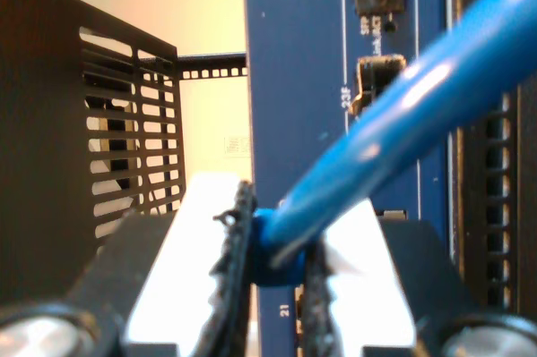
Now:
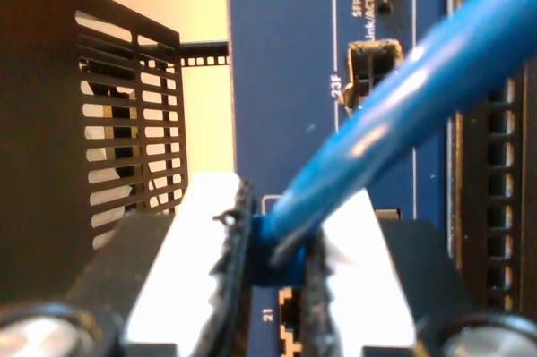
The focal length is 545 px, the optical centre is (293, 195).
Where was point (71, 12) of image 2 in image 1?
[74, 28]
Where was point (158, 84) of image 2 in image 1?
[156, 97]
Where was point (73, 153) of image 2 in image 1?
[74, 164]
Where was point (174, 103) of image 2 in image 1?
[172, 115]
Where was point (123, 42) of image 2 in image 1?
[123, 56]
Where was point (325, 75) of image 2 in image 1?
[336, 88]
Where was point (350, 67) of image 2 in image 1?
[359, 80]
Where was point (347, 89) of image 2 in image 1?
[356, 100]
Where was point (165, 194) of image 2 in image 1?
[164, 205]
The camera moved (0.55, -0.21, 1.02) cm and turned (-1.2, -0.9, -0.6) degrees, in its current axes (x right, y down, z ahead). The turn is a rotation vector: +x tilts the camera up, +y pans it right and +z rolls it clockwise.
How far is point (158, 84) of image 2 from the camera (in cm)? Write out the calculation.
In image 1: (156, 97)
Lens distortion: small
With the camera's turn undone = (156, 97) rotated by (1.2, 0.9, 0.6) degrees = (166, 84)
Parallax in x = 166 − 158 = 8 px, too small to triangulate
Depth ≈ 53.1 cm
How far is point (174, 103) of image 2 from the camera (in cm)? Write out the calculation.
In image 1: (172, 115)
Lens distortion: small
With the camera's turn undone = (172, 115) rotated by (1.2, 0.9, 0.6) degrees = (181, 102)
Parallax in x = 181 − 174 = 7 px, too small to triangulate
Depth ≈ 58.3 cm
